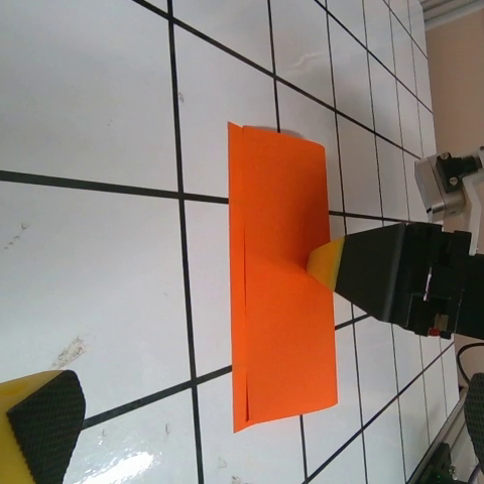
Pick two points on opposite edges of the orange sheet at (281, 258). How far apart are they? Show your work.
True size ≈ 20.1 cm
Opposite edges: (279, 134), (285, 416)
Size in the image = √((285 − 279)² + (416 − 134)²) = 282 px
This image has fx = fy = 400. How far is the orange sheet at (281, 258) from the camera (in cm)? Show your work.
Depth = focal length × true size / size in the image = 400 × 20.1 / 282 = 28.5 cm
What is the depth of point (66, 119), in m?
0.167
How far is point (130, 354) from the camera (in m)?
0.182
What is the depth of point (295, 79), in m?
0.325
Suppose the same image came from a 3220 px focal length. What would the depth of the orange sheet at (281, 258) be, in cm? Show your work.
Depth = focal length × true size / size in the image = 3220 × 20.1 / 282 = 229.5 cm
